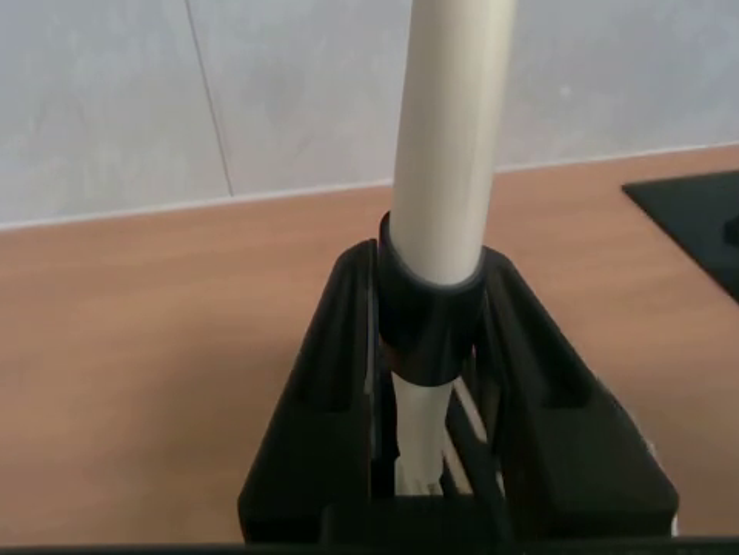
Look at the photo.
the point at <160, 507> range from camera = 362 millimeters
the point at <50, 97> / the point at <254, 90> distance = 214 millimeters
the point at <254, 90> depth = 589 millimeters
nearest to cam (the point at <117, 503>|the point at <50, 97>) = the point at <117, 503>
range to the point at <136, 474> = 380 millimeters
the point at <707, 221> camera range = 556 millimeters
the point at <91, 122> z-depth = 573 millimeters
